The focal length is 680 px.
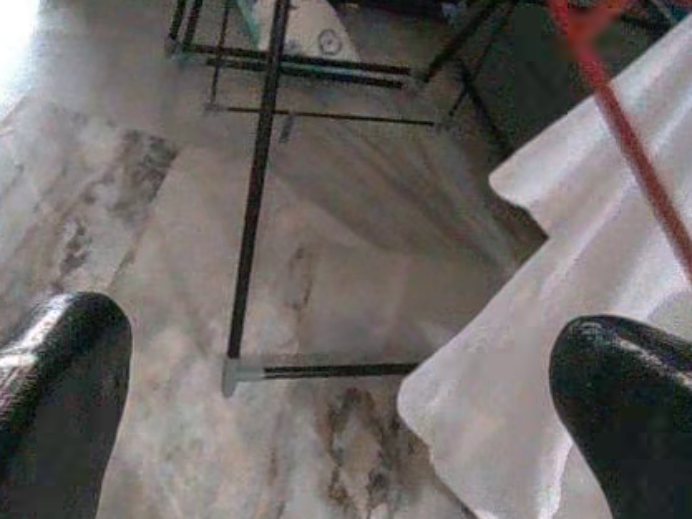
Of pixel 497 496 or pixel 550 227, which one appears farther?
pixel 497 496

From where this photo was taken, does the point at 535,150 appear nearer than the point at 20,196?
Yes

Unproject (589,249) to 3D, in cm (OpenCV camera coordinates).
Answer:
(18.8, -0.7, 53.8)

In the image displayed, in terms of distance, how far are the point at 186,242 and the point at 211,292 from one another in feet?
0.357

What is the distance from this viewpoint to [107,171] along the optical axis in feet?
3.797

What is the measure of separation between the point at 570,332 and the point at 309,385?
2.970 feet

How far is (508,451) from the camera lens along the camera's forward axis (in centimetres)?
69.5

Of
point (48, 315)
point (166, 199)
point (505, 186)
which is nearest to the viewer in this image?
point (48, 315)

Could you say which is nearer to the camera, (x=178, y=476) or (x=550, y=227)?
(x=550, y=227)

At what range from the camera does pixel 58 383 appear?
7.3 cm

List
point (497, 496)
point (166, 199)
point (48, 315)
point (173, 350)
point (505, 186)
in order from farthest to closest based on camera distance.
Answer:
point (166, 199) > point (173, 350) > point (497, 496) > point (505, 186) > point (48, 315)

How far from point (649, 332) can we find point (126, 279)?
3.263 ft

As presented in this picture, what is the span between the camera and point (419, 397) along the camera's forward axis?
0.753 m

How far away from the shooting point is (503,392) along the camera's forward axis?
663 mm

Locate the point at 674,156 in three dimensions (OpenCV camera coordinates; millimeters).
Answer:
(220, -68, 473)

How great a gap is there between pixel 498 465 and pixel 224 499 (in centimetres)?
34.4

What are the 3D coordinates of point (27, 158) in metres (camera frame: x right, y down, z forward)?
(-0.538, -0.171, 1.125)

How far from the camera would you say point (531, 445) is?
26.46 inches

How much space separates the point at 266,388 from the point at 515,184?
54.7cm

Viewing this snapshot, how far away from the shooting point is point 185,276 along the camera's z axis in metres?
1.053

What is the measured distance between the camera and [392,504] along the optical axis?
2.944ft

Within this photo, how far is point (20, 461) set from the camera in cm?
6.3

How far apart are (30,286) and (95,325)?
0.964 m
